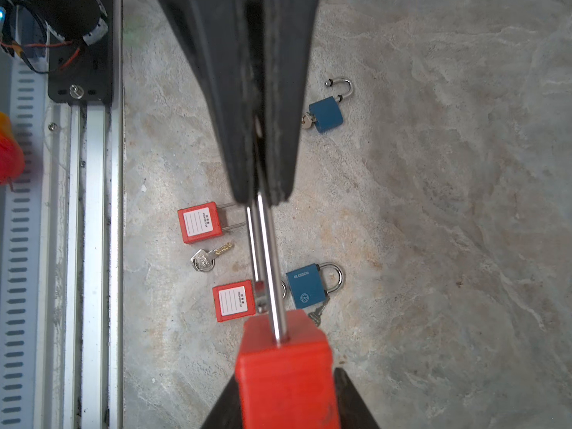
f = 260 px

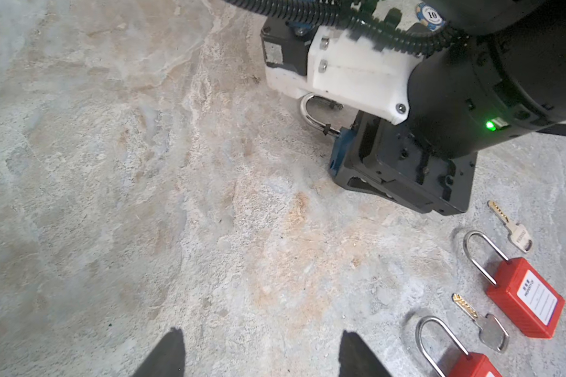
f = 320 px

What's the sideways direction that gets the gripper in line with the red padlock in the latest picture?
right

